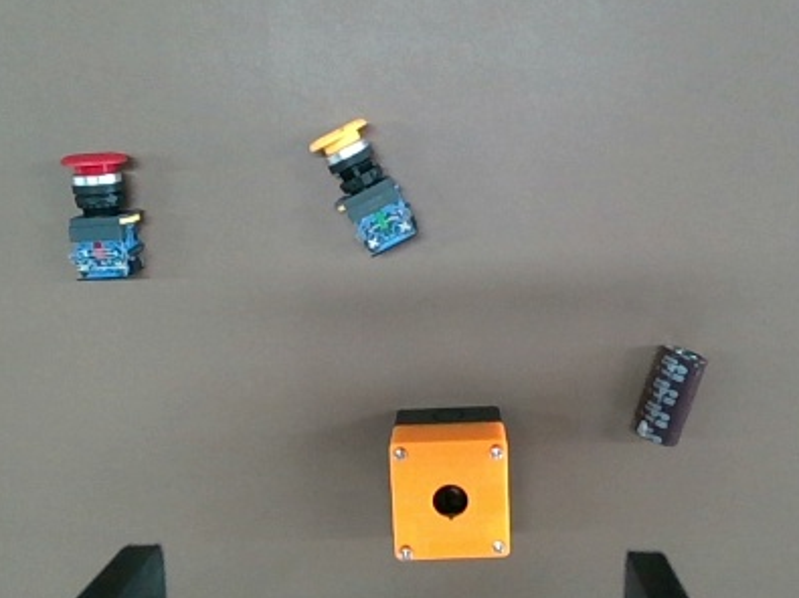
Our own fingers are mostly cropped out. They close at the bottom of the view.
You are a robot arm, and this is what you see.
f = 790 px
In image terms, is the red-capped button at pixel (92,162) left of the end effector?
Yes.
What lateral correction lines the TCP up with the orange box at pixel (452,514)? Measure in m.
Right 0.012 m.
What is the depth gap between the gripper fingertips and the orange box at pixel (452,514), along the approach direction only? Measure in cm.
30.9 cm.
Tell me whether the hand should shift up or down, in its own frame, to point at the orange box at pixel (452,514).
Down.
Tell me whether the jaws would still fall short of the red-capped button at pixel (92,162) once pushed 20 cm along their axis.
Yes.
